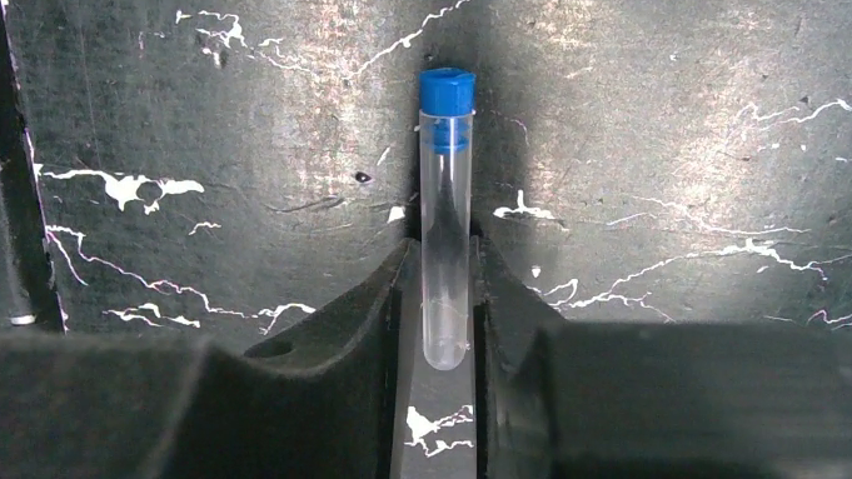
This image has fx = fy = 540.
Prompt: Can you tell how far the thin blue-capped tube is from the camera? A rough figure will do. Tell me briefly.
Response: I'd say 5 in.

